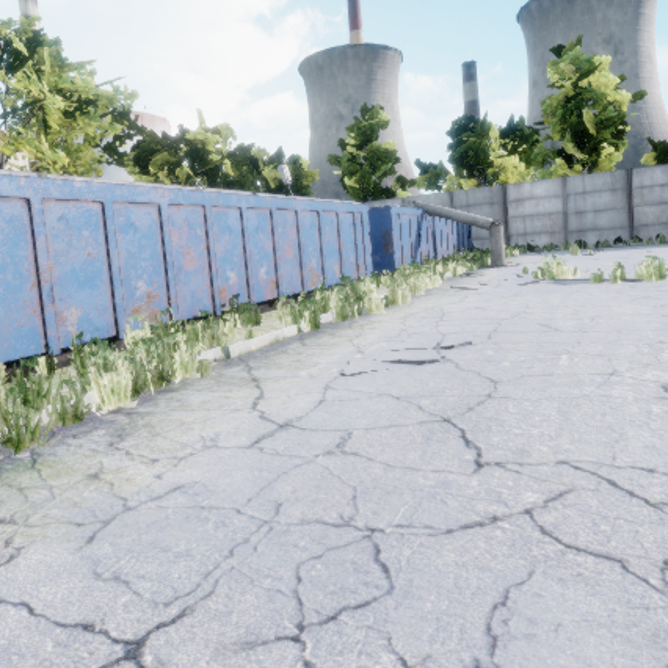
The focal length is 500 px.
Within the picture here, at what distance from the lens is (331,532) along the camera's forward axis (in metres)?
2.28

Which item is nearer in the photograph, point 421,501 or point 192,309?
point 421,501

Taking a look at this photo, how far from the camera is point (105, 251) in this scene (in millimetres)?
6486

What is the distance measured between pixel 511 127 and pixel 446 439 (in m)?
32.4

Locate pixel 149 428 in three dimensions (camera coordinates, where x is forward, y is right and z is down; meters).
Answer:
(3.76, -1.37, 0.68)

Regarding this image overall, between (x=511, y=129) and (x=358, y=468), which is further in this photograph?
(x=511, y=129)

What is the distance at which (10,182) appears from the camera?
17.4 feet

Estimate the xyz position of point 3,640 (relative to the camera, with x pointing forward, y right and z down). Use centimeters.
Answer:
(178, -112, 103)

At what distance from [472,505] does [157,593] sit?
1384 mm

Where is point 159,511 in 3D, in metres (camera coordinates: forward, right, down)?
(2.55, -0.87, 0.87)

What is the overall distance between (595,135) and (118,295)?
85.7 feet

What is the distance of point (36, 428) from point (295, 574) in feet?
8.12

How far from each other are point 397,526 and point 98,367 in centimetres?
320

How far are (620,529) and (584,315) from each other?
538 centimetres

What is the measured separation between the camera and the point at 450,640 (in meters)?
1.66

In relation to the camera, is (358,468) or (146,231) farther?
(146,231)

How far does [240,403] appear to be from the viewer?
13.8 feet

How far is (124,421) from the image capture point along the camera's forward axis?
13.0 ft

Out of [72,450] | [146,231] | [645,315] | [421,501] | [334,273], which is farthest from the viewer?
[334,273]

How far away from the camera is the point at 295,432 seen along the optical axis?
3483 mm

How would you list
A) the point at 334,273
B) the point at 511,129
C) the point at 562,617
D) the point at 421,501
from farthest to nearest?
the point at 511,129
the point at 334,273
the point at 421,501
the point at 562,617

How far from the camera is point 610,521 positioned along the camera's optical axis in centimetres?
222

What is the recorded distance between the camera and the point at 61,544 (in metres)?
2.32
